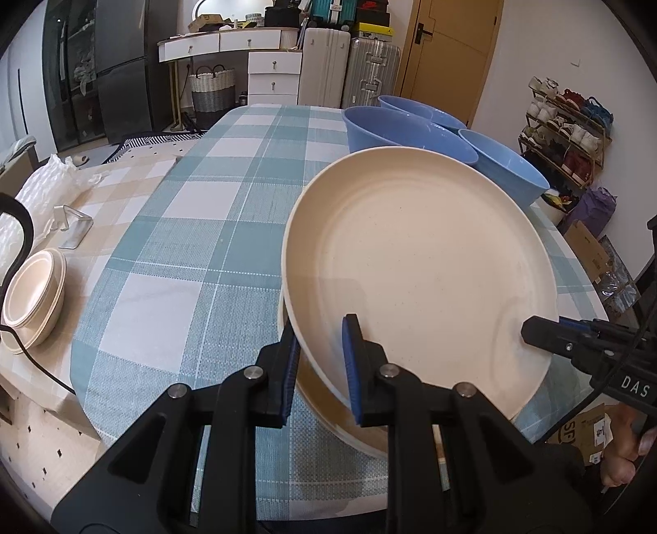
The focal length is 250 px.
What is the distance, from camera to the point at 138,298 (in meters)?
0.186

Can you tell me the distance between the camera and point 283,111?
584 mm

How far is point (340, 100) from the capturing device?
1774 millimetres

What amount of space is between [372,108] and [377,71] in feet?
5.760

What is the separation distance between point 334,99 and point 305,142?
1.679m

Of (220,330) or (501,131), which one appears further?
(501,131)

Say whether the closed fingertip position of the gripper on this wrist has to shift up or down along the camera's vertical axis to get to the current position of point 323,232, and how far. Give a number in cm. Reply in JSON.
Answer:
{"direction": "up", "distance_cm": 4.8}

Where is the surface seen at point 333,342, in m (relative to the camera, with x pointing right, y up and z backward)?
(0.005, -0.044, -0.122)

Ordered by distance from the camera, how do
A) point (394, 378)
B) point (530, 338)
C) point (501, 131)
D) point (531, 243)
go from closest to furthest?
point (394, 378), point (530, 338), point (531, 243), point (501, 131)

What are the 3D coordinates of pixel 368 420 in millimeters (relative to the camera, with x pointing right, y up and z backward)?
(13, -48, -60)

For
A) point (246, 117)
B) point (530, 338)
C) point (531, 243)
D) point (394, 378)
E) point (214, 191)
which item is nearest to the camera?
point (394, 378)

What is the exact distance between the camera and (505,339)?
0.135m

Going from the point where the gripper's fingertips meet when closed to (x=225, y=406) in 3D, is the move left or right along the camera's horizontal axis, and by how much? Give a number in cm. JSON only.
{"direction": "left", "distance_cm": 2.7}

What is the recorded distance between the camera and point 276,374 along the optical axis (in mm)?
75

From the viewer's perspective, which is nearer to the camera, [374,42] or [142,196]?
[142,196]

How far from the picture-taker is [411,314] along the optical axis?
14.3 centimetres

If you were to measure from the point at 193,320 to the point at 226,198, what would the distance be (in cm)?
17.2

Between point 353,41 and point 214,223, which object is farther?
point 353,41

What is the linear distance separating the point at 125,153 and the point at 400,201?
221.5 cm

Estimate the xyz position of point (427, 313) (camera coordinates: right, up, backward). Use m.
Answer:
(0.065, -0.037, -0.144)

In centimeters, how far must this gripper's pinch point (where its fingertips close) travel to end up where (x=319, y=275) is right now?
2.6

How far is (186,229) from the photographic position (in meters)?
0.254

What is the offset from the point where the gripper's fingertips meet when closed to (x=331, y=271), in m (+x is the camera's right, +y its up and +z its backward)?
(0.006, 0.025, -0.018)

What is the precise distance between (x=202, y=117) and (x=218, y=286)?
2.150 meters

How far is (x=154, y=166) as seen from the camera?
0.536 m

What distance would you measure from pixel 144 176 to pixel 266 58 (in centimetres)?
161.0

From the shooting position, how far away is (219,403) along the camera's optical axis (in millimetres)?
58
